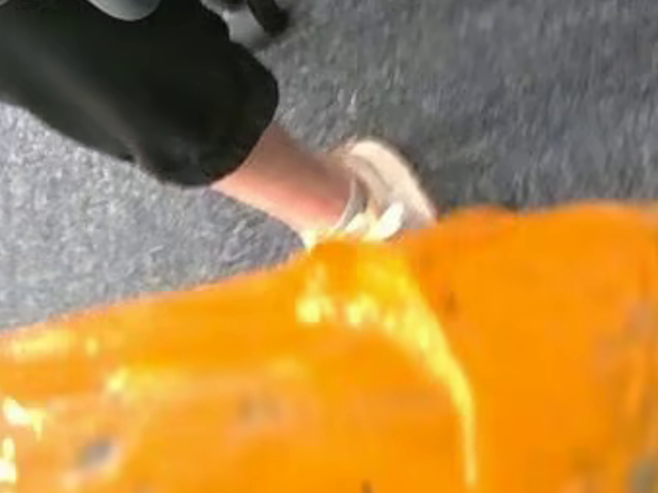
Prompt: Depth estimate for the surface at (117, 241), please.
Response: 89.0cm.

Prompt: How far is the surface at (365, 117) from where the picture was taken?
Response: 70.8cm.

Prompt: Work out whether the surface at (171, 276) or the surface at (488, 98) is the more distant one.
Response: The surface at (171, 276).

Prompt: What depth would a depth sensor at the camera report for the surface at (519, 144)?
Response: 62.7cm.

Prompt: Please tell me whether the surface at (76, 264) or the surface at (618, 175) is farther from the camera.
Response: The surface at (76, 264).

